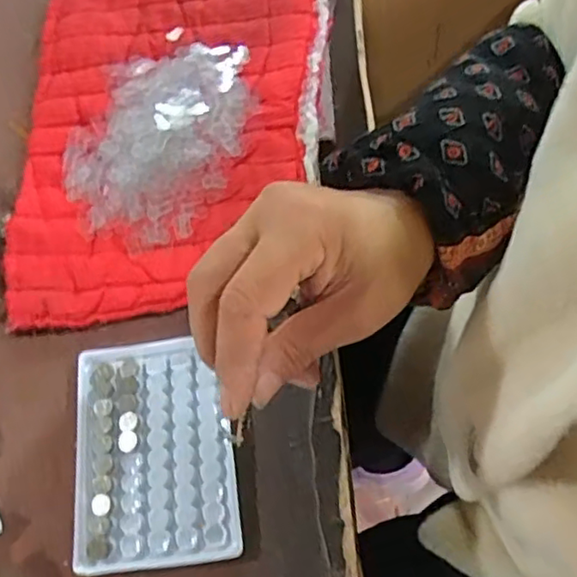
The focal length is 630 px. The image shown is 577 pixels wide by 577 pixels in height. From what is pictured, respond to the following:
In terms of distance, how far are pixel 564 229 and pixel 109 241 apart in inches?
11.51

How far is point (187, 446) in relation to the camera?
367mm

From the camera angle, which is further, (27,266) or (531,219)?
(27,266)

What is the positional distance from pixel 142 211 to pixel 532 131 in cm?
25.4

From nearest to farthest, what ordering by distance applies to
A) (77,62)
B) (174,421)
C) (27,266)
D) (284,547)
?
(284,547) → (174,421) → (27,266) → (77,62)

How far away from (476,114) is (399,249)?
0.09 m

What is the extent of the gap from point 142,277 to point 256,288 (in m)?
0.20

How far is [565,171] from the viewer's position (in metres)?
0.26

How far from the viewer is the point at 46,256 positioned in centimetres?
42.8

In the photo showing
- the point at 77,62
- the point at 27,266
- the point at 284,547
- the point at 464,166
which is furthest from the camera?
the point at 77,62

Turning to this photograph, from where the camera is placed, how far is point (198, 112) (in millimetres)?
461

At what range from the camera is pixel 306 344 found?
0.26 m

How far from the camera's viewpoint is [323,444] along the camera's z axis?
361 mm

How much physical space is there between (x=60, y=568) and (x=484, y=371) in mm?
257

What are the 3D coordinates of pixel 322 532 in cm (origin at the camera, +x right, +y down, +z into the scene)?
(1.9, 13.4, 33.8)

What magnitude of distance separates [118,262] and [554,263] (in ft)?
0.90

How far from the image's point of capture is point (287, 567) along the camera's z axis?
332mm

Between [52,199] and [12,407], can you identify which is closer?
[12,407]

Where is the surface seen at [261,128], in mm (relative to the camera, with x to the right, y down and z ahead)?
(-19, -114, 455)

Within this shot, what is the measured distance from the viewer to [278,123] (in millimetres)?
455

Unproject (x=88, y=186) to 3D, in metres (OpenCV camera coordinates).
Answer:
(-0.141, -0.071, 0.448)

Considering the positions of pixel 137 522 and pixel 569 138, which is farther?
pixel 137 522

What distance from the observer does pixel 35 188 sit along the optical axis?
0.45 m
